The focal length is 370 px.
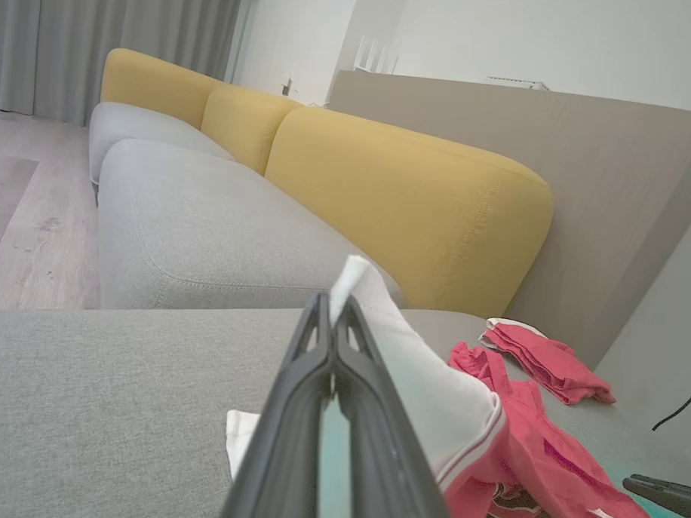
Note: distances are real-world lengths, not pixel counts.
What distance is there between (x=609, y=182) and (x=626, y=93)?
1.417 ft

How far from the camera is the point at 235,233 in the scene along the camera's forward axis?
0.70 meters

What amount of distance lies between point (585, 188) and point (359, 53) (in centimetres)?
137.0

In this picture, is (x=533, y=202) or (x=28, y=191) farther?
(x=28, y=191)

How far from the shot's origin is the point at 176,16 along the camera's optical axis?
114.27 inches

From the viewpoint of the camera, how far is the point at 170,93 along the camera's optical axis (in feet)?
7.72

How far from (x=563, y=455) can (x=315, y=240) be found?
597 mm

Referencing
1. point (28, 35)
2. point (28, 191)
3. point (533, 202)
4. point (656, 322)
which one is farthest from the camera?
point (28, 35)

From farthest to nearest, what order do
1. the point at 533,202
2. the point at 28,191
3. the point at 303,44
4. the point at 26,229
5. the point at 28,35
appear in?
1. the point at 28,35
2. the point at 303,44
3. the point at 28,191
4. the point at 26,229
5. the point at 533,202

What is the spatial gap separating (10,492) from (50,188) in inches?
69.66

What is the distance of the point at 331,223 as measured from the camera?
3.874ft

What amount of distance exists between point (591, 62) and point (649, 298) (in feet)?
2.44

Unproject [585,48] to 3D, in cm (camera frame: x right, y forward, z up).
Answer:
(75.8, 119.2, 66.8)

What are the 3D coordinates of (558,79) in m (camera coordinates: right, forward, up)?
(0.704, 1.250, 0.595)

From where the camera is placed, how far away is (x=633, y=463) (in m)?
0.41

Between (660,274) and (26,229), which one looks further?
(26,229)

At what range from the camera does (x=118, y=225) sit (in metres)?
0.72

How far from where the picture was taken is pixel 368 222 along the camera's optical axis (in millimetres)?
1033

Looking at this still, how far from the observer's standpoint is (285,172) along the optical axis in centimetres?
148.4

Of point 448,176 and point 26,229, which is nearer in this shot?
point 448,176

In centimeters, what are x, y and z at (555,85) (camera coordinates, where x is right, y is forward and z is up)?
(69.7, 125.5, 57.8)

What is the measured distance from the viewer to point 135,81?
225.4cm

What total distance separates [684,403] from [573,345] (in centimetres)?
33.6
